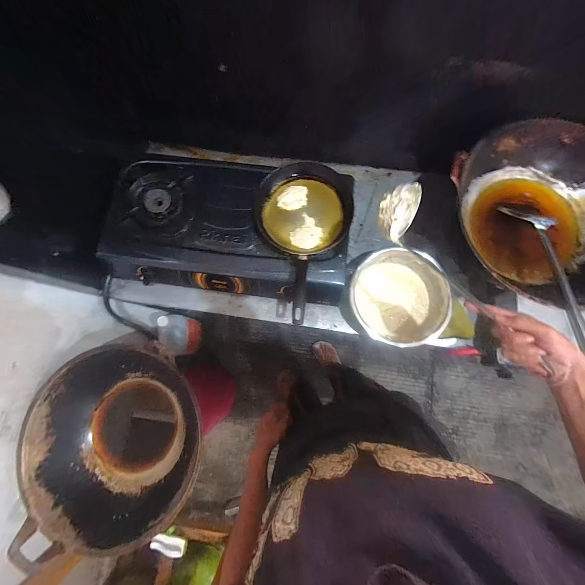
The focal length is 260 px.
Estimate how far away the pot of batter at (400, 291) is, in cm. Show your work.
Edges: (349, 298), (453, 298)
True span ≈ 30.6 cm
Span in the image = 453 − 349 = 104 px
Distance from the camera = focal length × true span ÷ span in the image = 260 × 30.6 ÷ 104 = 76.5 cm
